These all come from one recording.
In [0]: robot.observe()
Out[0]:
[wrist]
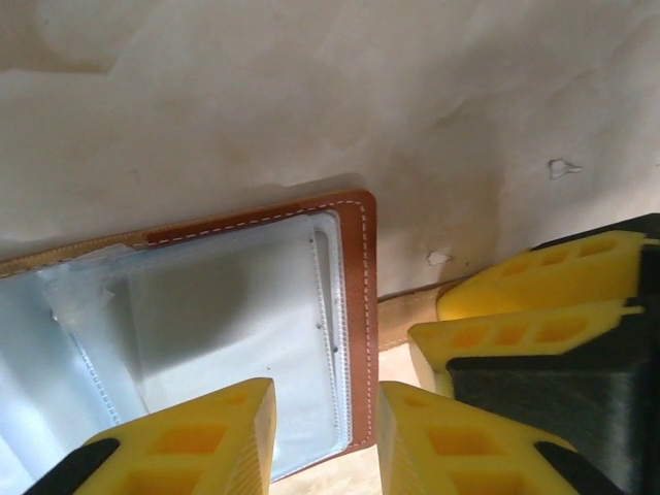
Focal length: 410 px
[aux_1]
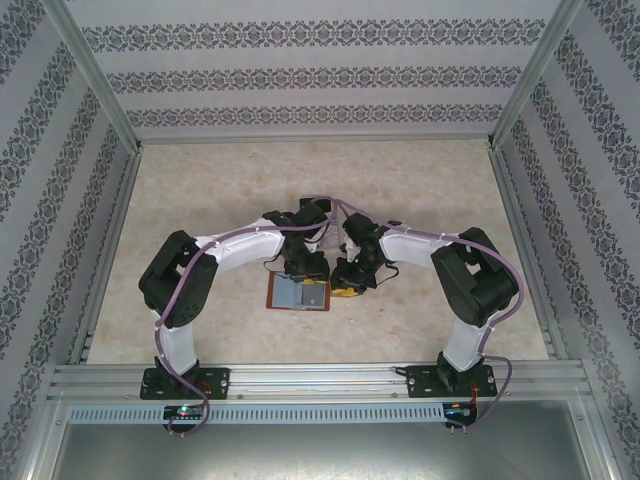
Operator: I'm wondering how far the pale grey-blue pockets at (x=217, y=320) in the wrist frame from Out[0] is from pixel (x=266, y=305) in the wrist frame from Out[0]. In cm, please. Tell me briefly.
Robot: ~1.3 cm
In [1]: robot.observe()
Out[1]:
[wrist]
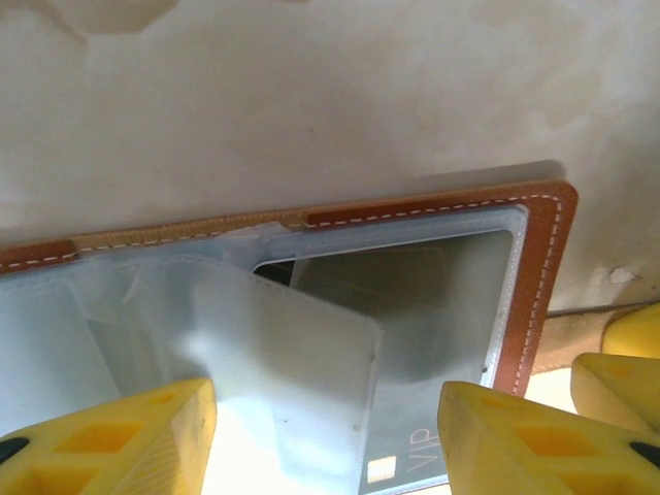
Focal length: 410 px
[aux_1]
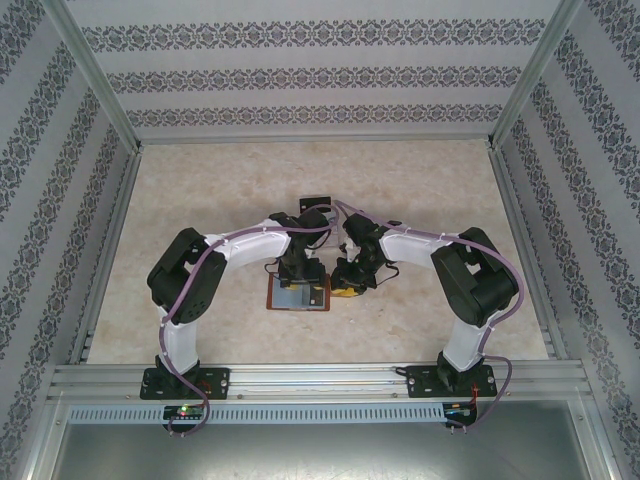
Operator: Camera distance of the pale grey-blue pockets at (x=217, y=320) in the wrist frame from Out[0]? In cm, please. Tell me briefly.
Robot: I'd estimate 10.2 cm.
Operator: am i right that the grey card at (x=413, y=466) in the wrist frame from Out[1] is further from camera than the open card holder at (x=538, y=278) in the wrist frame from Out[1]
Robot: yes
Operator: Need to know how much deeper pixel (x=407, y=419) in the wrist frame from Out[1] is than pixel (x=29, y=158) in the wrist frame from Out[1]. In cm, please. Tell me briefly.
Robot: Depth difference is 3.9 cm.
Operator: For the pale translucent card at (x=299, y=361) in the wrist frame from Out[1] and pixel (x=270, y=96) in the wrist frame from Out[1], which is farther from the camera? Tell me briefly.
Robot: I think the pale translucent card at (x=299, y=361) in the wrist frame from Out[1].
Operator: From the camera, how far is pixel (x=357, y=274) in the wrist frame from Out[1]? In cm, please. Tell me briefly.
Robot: Somewhere near 8.5 cm.
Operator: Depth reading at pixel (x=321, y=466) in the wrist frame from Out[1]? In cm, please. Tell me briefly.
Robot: Looks like 10.9 cm.
